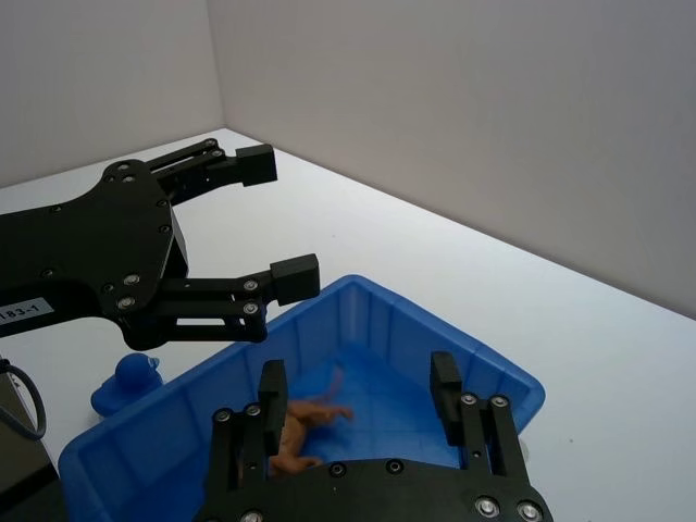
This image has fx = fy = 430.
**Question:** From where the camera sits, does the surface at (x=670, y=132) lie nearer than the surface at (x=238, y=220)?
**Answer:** yes

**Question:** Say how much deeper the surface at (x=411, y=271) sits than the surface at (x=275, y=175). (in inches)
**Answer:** ~10.6 inches

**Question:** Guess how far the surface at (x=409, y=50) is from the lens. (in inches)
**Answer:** ~20.9 inches

